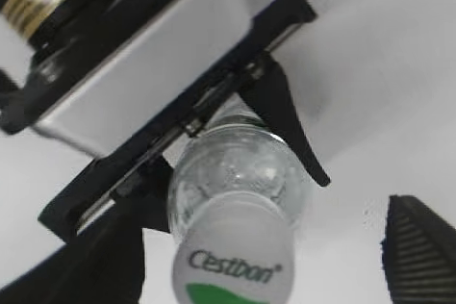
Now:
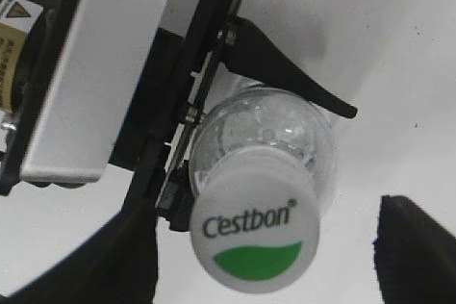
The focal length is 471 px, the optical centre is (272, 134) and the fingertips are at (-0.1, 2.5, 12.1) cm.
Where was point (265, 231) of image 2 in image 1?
[243, 281]
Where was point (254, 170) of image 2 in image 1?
[253, 226]
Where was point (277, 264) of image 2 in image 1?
out of view
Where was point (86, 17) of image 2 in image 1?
[170, 21]
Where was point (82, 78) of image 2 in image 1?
[137, 68]
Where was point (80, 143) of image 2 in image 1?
[105, 121]
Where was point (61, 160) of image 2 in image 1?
[80, 127]
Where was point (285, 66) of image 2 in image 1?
[290, 119]
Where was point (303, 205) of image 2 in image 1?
[286, 272]
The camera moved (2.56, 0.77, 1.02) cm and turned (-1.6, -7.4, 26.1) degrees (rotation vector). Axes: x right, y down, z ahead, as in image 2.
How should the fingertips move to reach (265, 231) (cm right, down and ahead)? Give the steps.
In image 1: (243, 281)
Lens distortion: small
Without the rotation = (243, 281) rotated by (1.6, 7.4, -26.1) degrees = (367, 253)
Parallax in x = 367 - 265 = 102 px
Pixels from centre = 367 - 272 = 95 px
Depth = (focal length * move right - pixels from centre * move ahead) / parallax = (471 * 2.56 - 95 * 1.02) / 102 = (1205.76 - 96.9) / 102 = 1108.86 / 102 = 10.9 cm
Right of the camera = (x - centre x) * depth / focal length = (265 - 272) * 10.9 / 471 = -0.2 cm
Down from the camera = (y - centre y) * depth / focal length = (231 - 134) * 10.9 / 471 = 2.2 cm
From the fingertips = (right, down, depth) - fingertips = (-0.2, 2.2, 10.9) - (-0.1, 2.5, 12.1) = (-0.1, -0.3, -1.2) cm
Would the fingertips close on that exact spot? yes
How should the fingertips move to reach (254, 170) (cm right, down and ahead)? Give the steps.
In image 1: (253, 226)
Lens distortion: small
Without the rotation = (253, 226) rotated by (1.6, 7.4, -26.1) degrees = (352, 199)
Parallax in x = 352 - 254 = 98 px
Pixels from centre = 352 - 272 = 80 px
Depth = (focal length * move right - pixels from centre * move ahead) / parallax = (471 * 2.56 - 80 * 1.02) / 98 = (1205.76 - 81.6) / 98 = 1124.16 / 98 = 11.5 cm
Right of the camera = (x - centre x) * depth / focal length = (254 - 272) * 11.5 / 471 = -0.4 cm
Down from the camera = (y - centre y) * depth / focal length = (170 - 134) * 11.5 / 471 = 0.9 cm
From the fingertips = (right, down, depth) - fingertips = (-0.4, 0.9, 11.5) - (-0.1, 2.5, 12.1) = (-0.3, -1.6, -0.6) cm
Would the fingertips close on that exact spot? maybe
